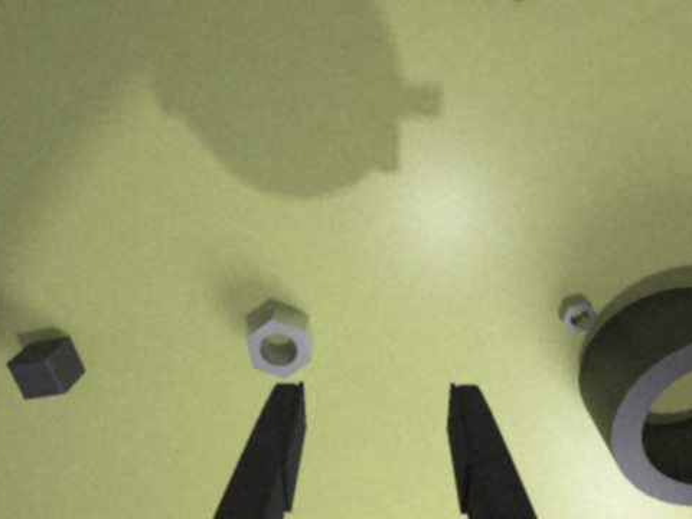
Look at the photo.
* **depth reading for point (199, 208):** 27 centimeters.
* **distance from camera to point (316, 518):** 35 centimeters.
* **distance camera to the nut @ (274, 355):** 30 centimeters.
